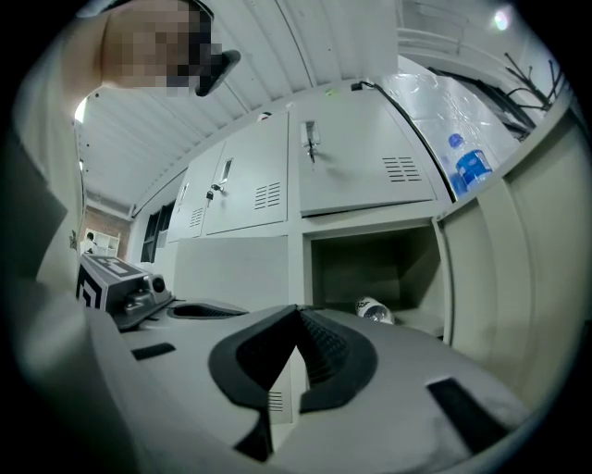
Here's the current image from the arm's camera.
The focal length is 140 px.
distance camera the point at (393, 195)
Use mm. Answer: around 210 mm
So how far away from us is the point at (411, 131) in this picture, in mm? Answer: around 228 mm
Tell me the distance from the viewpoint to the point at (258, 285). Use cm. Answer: around 24.6 cm
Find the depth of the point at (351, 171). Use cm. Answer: around 24.0 cm
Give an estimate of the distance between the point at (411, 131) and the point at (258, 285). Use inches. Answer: around 18.9 in
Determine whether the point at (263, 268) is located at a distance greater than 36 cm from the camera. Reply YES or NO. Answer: NO
